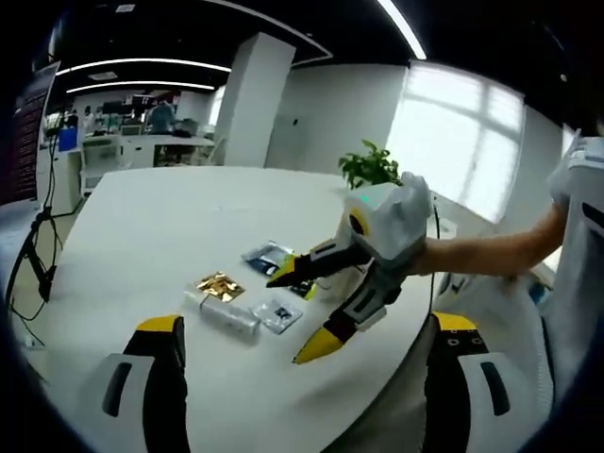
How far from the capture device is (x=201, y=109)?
16.404 feet

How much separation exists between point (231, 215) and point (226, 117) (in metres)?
2.68

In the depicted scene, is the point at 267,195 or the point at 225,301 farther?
the point at 267,195

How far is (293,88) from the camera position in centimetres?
317.6

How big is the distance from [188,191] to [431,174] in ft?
8.06

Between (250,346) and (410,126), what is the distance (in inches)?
107.80

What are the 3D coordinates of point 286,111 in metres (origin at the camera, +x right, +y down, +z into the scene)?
(-0.372, -2.173, 3.336)

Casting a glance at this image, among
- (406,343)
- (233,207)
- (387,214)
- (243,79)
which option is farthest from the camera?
(243,79)

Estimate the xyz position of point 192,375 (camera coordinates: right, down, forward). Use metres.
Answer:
(-0.133, 0.173, 0.156)

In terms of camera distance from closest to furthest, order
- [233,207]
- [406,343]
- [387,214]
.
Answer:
1. [387,214]
2. [406,343]
3. [233,207]

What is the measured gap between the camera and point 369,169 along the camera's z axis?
1013mm

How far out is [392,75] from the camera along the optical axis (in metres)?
2.03

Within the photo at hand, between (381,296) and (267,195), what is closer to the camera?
(381,296)

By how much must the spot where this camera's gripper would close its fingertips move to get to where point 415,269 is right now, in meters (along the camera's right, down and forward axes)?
(0.118, -0.005, 0.061)

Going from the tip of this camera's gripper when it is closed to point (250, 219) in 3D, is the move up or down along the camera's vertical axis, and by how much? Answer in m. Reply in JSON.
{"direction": "up", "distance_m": 0.071}

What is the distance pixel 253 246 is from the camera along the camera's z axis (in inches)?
17.26

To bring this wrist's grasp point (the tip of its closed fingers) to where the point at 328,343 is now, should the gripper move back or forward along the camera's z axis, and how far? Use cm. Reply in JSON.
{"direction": "forward", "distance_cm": 3.0}

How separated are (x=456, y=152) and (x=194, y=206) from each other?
258.8 cm

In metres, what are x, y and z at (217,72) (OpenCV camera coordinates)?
(-2.604, -4.543, 4.138)

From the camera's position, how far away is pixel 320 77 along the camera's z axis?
277.3 cm

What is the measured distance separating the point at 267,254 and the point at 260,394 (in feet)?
0.95

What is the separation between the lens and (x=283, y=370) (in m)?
0.20

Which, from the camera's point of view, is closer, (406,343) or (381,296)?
(381,296)

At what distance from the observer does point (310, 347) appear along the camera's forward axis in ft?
0.52

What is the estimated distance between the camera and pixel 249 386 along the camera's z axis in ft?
0.56

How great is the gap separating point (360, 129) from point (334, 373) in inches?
113.46

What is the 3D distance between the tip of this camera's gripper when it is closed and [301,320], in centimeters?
19.3
